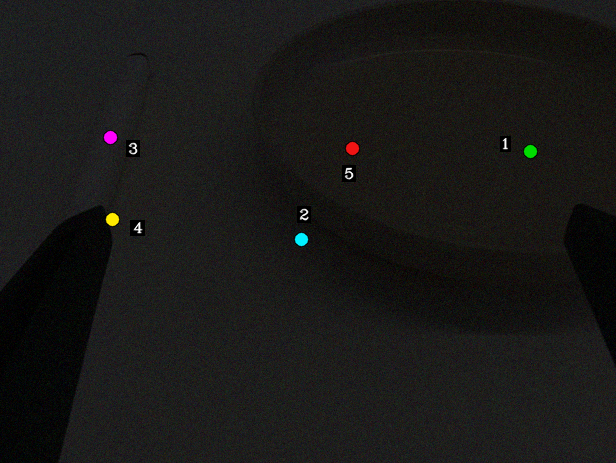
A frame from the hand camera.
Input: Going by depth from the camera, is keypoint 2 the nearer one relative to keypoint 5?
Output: yes
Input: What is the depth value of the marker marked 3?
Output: about 30.1 cm
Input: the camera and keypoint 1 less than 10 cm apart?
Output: no
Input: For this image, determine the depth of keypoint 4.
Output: about 26.7 cm
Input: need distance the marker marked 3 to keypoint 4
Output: about 5.6 cm
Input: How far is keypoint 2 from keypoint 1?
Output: about 12.3 cm
